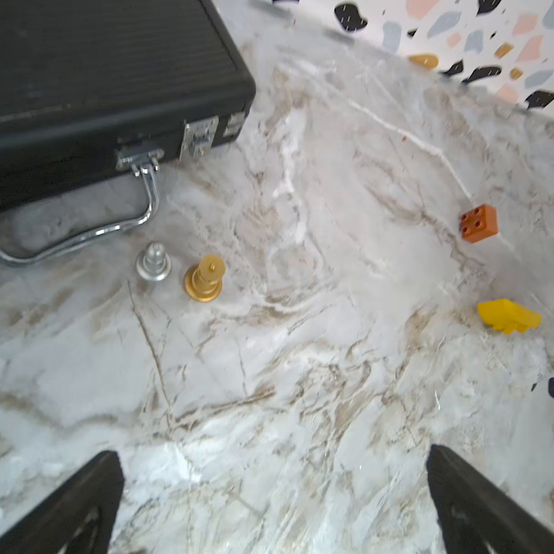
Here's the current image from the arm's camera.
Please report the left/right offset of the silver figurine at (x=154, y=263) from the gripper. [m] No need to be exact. 0.09 m to the left
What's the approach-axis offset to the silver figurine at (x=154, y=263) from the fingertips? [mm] 144 mm
